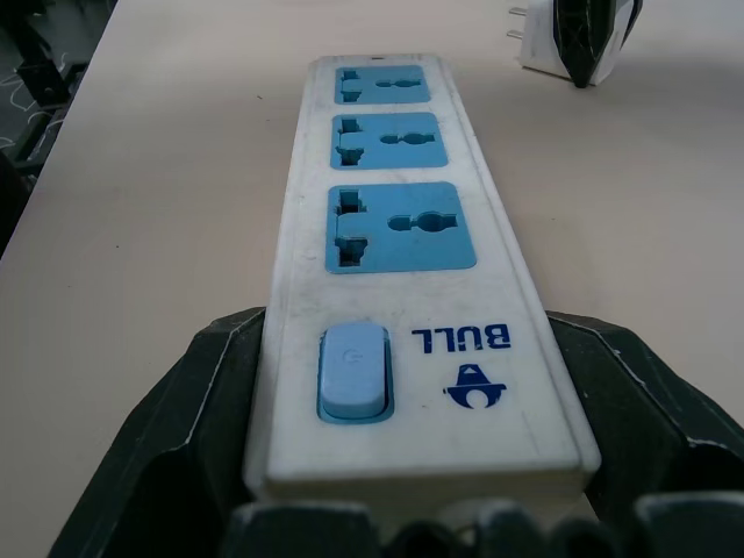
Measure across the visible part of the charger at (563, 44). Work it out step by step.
Actual size ≈ 4.6 cm
Edge pixels: (521, 44), (623, 44)
Size in pixels = 623 − 521 = 102 px
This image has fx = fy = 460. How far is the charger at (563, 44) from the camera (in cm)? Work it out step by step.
Distance = focal length × actual size / size in pixels = 460 × 4.6 / 102 = 20.7 cm
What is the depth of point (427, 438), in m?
0.07
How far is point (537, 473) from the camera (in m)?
0.07
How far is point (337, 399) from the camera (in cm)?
6.9
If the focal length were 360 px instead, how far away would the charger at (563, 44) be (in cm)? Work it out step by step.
Distance = focal length × actual size / size in pixels = 360 × 4.6 / 102 = 16.2 cm
